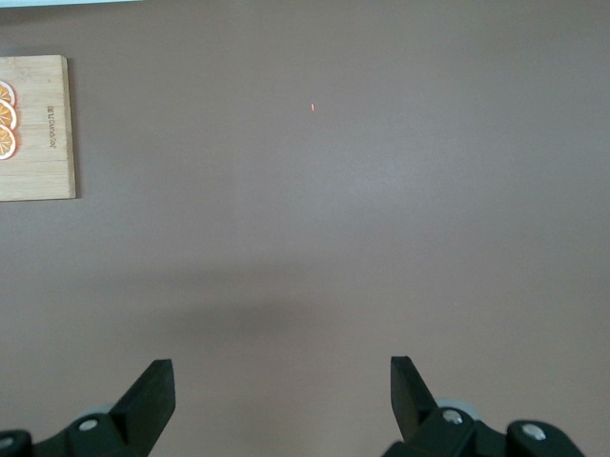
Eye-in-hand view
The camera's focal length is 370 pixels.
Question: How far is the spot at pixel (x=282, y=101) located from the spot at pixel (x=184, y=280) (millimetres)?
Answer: 348 millimetres

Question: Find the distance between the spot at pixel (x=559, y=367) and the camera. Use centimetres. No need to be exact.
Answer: 63 centimetres

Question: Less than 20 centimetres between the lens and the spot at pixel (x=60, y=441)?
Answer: yes

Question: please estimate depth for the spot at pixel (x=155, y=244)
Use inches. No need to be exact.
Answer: 25 inches

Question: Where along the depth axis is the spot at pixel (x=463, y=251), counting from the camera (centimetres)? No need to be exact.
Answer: 62 centimetres

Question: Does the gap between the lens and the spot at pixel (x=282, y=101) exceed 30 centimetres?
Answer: yes

